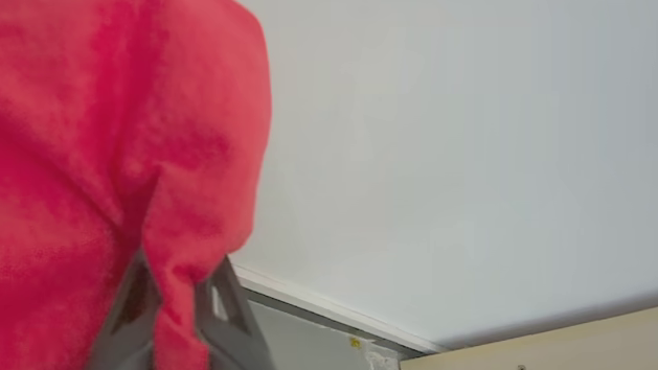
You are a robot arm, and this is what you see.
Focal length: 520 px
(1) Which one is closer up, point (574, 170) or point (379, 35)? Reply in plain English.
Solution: I'd say point (379, 35).
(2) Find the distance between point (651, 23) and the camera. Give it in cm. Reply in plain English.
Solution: Close to 39.4 cm.
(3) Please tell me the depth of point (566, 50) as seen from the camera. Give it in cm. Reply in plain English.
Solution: Maybe 40.1 cm.
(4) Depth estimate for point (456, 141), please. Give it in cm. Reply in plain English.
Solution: Maybe 45.4 cm.
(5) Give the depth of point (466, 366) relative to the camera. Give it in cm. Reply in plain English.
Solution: Around 83.3 cm.
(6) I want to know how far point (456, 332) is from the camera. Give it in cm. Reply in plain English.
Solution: I'd estimate 76.7 cm.
